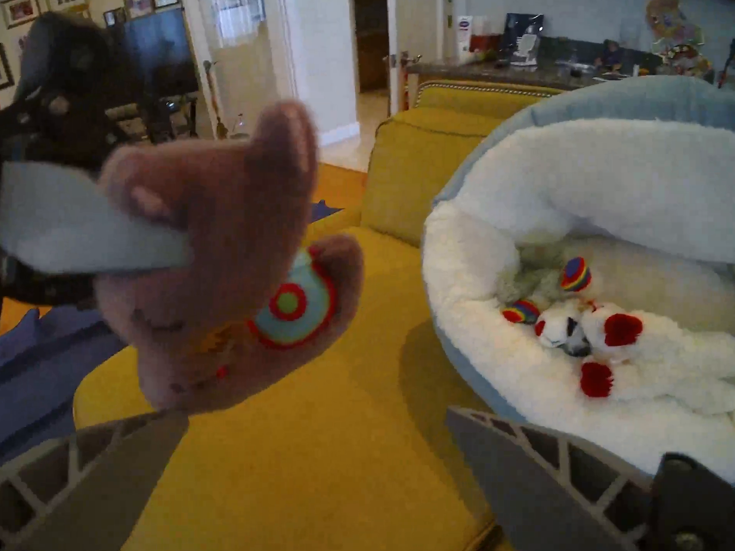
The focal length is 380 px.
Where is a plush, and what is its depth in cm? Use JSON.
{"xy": [219, 329], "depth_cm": 7.8}
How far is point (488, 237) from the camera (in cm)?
40.9
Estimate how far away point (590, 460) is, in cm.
6.8
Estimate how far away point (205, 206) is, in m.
0.06
